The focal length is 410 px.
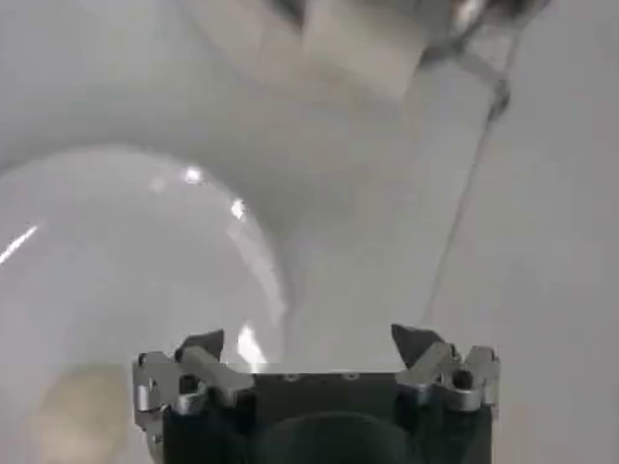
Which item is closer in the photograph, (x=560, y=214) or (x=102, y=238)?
(x=102, y=238)

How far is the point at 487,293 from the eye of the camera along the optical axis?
0.576 m

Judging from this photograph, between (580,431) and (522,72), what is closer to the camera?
(522,72)

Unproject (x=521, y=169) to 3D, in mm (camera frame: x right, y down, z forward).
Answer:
(299, -88, 594)

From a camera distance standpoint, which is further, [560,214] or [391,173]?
[560,214]

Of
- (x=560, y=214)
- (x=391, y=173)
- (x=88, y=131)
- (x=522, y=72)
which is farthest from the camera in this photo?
(x=560, y=214)

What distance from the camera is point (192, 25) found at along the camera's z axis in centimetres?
39.3

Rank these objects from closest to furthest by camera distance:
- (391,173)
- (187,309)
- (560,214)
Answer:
(187,309), (391,173), (560,214)

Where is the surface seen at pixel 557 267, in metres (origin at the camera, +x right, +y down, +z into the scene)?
(0.377, 0.055, 0.638)

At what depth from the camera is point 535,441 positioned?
633mm

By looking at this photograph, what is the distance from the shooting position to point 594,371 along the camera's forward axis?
2.257ft

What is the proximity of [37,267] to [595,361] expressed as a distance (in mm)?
807

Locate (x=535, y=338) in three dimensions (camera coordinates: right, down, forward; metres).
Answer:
(0.336, 0.159, 0.622)

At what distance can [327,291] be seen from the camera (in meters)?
0.467

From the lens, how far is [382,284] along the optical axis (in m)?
0.499

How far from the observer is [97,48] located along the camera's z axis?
14.11 inches

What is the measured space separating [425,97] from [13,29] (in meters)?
0.433

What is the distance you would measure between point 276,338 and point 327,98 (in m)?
0.266

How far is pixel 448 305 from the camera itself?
0.546m

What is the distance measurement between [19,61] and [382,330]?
456mm

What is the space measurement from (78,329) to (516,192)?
1.870 ft

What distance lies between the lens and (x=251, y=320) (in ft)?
1.378

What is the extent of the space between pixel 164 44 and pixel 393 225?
0.316m
